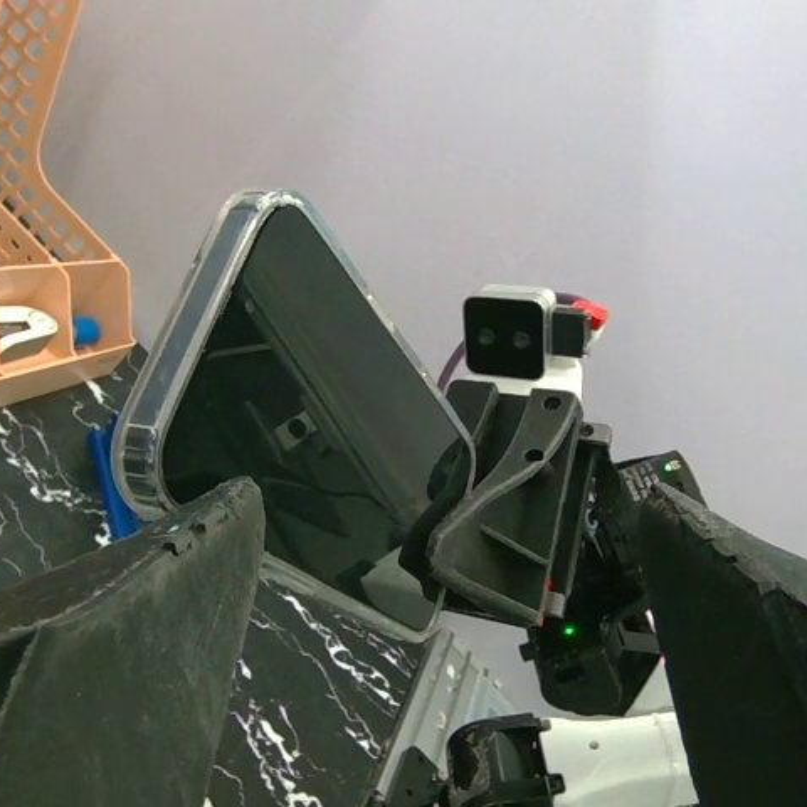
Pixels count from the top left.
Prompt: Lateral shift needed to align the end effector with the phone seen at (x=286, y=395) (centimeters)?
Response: 3.6 cm to the left

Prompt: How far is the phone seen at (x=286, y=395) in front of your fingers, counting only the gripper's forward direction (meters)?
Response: ~0.023 m

